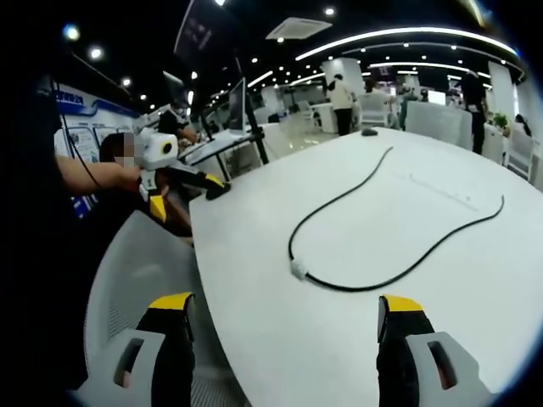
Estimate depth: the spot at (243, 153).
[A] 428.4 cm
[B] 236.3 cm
B

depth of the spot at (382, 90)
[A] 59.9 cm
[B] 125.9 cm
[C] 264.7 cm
C

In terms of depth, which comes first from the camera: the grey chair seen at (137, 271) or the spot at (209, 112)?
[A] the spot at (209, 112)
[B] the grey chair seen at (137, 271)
B

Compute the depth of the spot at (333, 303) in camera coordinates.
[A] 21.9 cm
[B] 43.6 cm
A

